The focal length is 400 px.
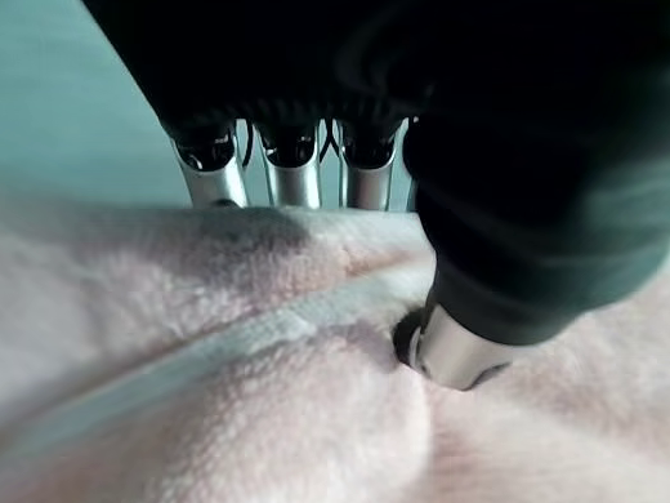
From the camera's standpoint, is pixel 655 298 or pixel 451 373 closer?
pixel 451 373

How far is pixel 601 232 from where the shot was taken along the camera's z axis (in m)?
0.05

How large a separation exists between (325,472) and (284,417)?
0.065ft

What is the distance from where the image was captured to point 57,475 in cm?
10.9

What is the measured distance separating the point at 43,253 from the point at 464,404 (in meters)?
0.15

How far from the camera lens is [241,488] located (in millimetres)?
104

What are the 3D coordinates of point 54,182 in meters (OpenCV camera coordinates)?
(-0.136, -0.033, 0.202)

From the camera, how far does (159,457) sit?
4.25 inches

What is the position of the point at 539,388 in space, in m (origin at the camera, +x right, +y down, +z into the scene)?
(0.068, 0.046, 0.131)

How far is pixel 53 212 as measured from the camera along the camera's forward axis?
153 millimetres

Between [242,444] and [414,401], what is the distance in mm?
53

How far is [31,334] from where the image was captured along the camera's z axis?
5.37 inches

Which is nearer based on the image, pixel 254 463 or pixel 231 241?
pixel 254 463

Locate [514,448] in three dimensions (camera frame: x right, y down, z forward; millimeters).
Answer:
(57, 62, 121)

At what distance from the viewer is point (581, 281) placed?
0.193 ft

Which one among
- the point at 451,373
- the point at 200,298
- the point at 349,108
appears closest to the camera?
the point at 349,108

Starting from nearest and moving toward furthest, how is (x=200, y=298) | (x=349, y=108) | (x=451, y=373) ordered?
(x=349, y=108)
(x=451, y=373)
(x=200, y=298)

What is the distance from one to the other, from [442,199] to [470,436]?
0.09 m

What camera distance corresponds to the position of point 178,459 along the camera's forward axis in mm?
106

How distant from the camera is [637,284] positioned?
0.06 meters

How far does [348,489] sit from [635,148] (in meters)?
0.11

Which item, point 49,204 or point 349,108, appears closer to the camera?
point 349,108

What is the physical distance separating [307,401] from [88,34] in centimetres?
20.4
